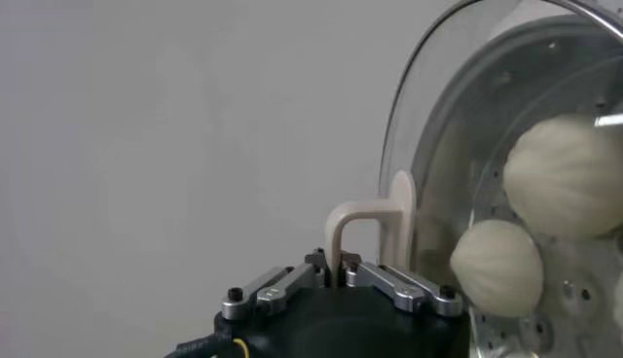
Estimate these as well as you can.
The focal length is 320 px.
Operator: Let me know the depth of the spot at pixel (174, 224). Roughly is fine.
Robot: roughly 49 centimetres
Operator: what depth is the spot at pixel (222, 217) at
Roughly is fine.
Robot: roughly 48 centimetres
Operator: For this image, determine the depth of the spot at pixel (168, 321). Roughly is fine.
Robot: roughly 48 centimetres
Operator: Camera-to-spot at pixel (245, 106) range? Roughly is fine.
Robot: roughly 48 centimetres
